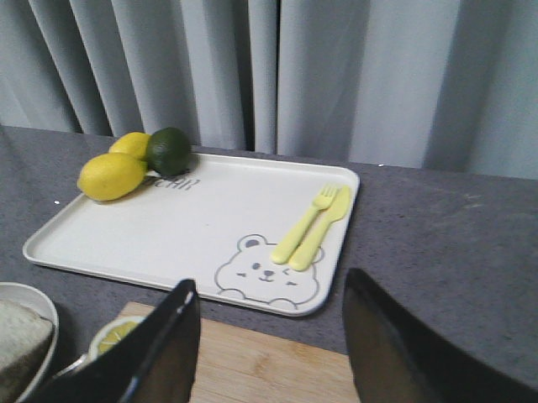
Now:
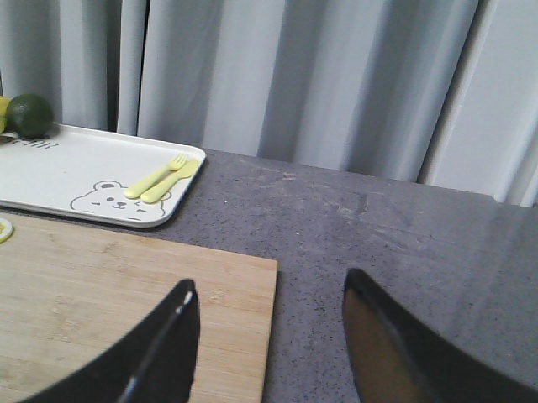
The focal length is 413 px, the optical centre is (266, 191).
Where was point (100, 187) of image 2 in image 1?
[244, 246]
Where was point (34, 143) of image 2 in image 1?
[175, 182]
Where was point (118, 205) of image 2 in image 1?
[266, 275]
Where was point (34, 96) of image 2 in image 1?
[170, 131]
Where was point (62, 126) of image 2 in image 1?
[201, 155]
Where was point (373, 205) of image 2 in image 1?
out of view
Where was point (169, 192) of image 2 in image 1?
[321, 249]
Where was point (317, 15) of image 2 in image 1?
out of view
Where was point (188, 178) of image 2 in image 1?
[342, 220]
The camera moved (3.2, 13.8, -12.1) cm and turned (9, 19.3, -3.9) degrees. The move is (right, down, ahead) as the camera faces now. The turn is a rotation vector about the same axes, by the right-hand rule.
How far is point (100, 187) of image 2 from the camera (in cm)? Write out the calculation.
Same point in image 1: (244, 246)
Lens distortion: small
Without the rotation = (244, 246) rotated by (-9, -19.3, 3.9) degrees = (86, 315)
Disparity in y = 315 - 187 = 128 px
Pixels from centre = 315 - 191 = 124 px
Depth = (focal length × move down - pixels from centre × move ahead) / disparity = (413 × 13.8 - 124 × (-12.1)) / 128 = (5699.4 - (-1500.4)) / 128 = 7199.8 / 128 = 56.2 cm
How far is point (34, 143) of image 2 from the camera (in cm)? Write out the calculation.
Same point in image 1: (175, 182)
Lens distortion: small
Without the rotation = (175, 182) rotated by (-9, -19.3, 3.9) degrees = (8, 239)
Disparity in y = 239 - 143 = 96 px
Pixels from centre = 239 - 191 = 48 px
Depth = (focal length × move down - pixels from centre × move ahead) / disparity = (413 × 13.8 - 48 × (-12.1)) / 96 = (5699.4 - (-580.8)) / 96 = 6280.2 / 96 = 65.4 cm
